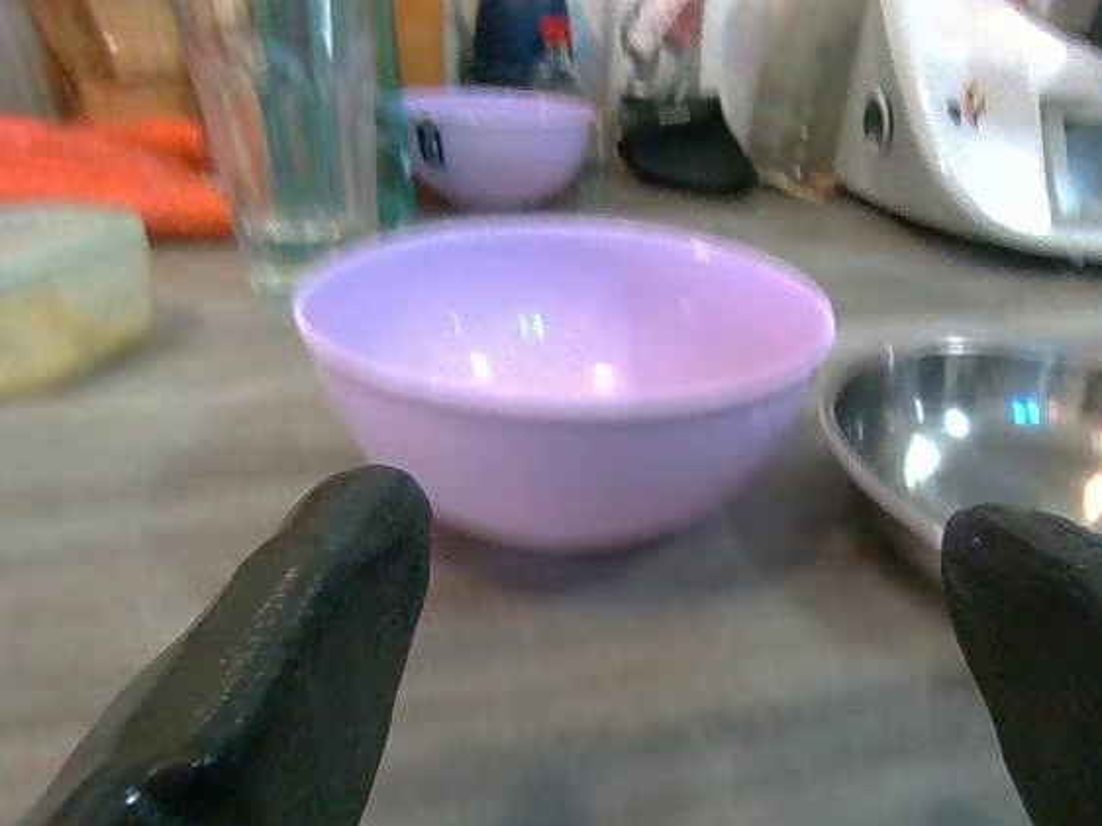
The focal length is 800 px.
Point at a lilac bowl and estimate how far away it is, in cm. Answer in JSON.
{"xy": [563, 365], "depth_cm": 26.6}
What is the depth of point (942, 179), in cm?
47.8
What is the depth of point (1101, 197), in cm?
48.1
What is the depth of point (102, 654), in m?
0.175
